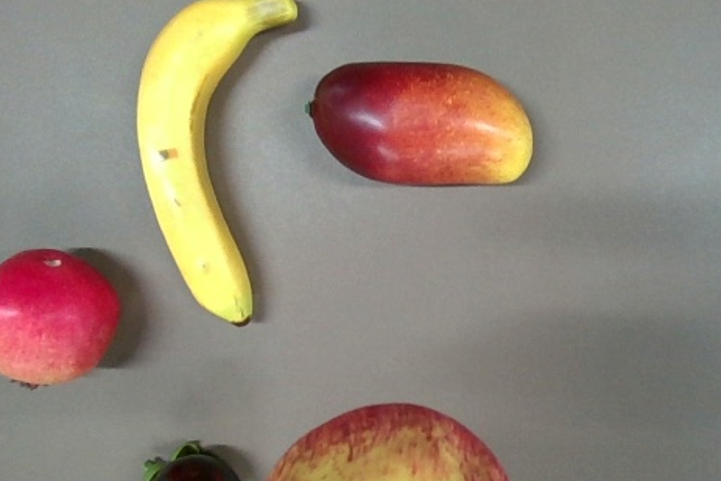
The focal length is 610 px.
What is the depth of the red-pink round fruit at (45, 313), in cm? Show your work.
Real size ≈ 7.7 cm
Edges: (5, 374), (81, 261)
Apparent size = √((81 - 5)² + (374 - 261)²) = 136 px
Distance from the camera = focal length · real size / apparent size = 610 · 7.7 / 136 = 34.5 cm
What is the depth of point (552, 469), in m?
0.409
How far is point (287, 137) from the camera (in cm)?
36.6
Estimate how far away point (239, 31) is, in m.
0.329
